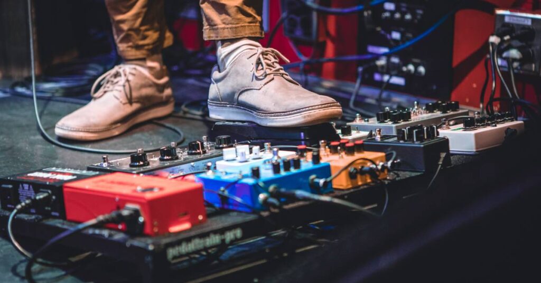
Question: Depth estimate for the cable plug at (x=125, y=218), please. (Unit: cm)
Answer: It's about 138.4 cm away.

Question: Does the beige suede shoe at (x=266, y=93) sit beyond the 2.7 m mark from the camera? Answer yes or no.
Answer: no

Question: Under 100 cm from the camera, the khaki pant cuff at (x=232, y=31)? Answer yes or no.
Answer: no

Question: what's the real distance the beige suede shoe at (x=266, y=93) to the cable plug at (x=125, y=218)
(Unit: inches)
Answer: That's roughly 21.8 in.

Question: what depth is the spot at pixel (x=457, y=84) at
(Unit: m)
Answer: Maybe 2.535 m.

